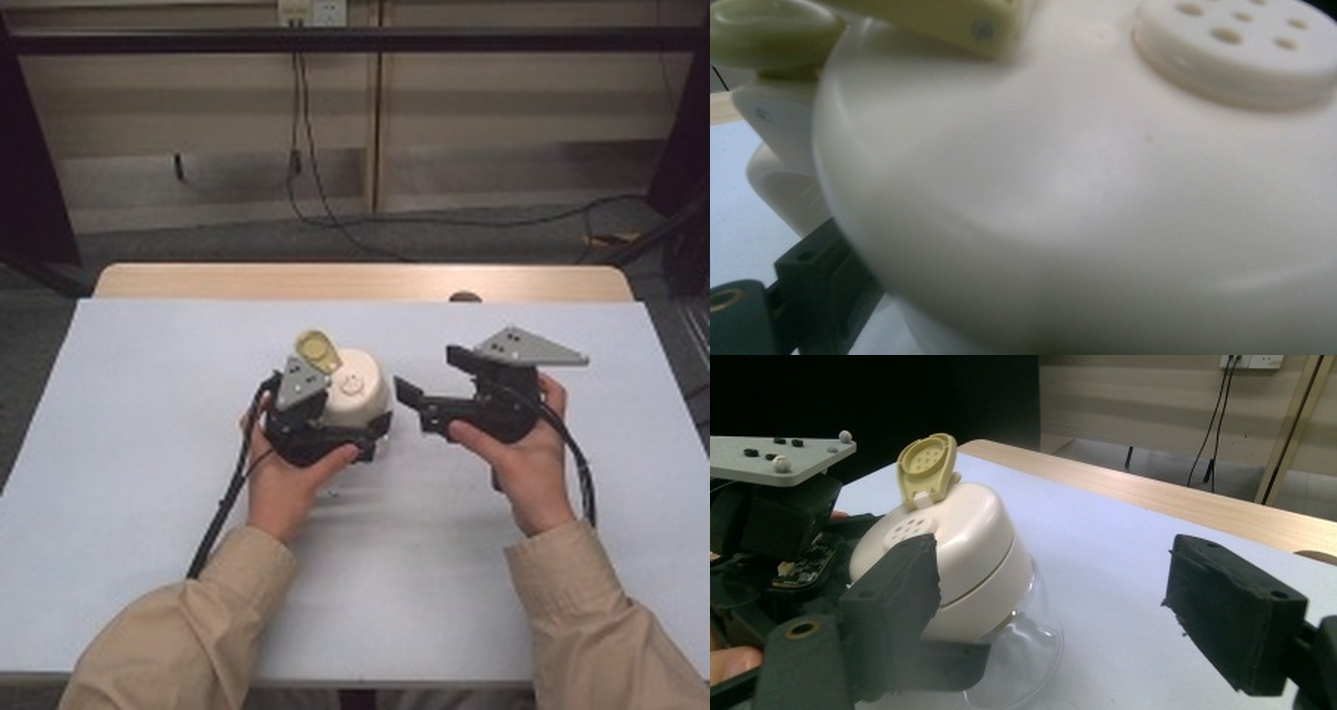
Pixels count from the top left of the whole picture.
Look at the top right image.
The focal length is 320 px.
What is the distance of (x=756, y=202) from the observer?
6.47 inches

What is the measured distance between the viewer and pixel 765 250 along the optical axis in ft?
0.47

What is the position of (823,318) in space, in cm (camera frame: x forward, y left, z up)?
(5.8, 3.7, -2.6)

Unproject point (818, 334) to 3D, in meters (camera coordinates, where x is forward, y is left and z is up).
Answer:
(0.059, 0.038, -0.029)

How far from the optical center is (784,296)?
5.8 centimetres

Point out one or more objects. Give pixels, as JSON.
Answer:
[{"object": "raised cap", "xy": [768, 35]}]

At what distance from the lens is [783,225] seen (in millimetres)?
155

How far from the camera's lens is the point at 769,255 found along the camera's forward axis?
0.466 ft

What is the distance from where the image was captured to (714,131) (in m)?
0.20

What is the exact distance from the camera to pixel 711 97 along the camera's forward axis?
27.5 cm

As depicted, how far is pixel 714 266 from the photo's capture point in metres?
0.13
